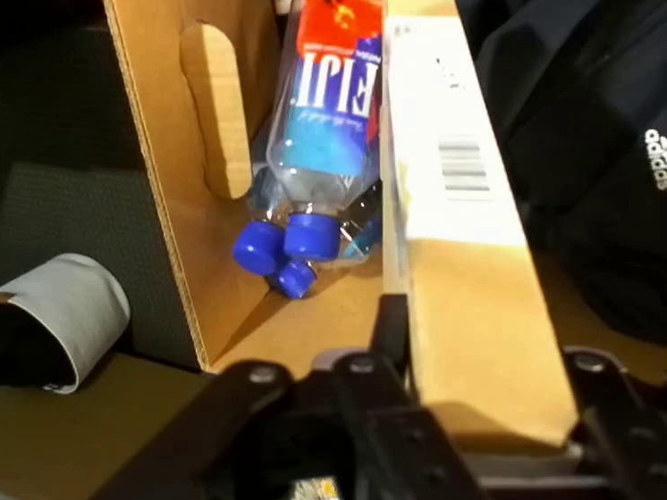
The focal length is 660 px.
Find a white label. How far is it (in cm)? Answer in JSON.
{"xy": [460, 197], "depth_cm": 16.5}
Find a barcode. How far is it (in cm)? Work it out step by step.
Position in the image: (460, 153)
Opposite edges: (441, 174), (485, 167)
Size in pixels = sqrt((485 - 441)^2 + (174 - 167)^2) = 45 px
Real size ≈ 1.2 cm
Depth = focal length * real size / size in pixels = 660 * 1.2 / 45 = 17.6 cm
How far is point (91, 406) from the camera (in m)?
1.987
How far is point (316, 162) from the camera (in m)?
0.397
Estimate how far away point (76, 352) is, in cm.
196.9
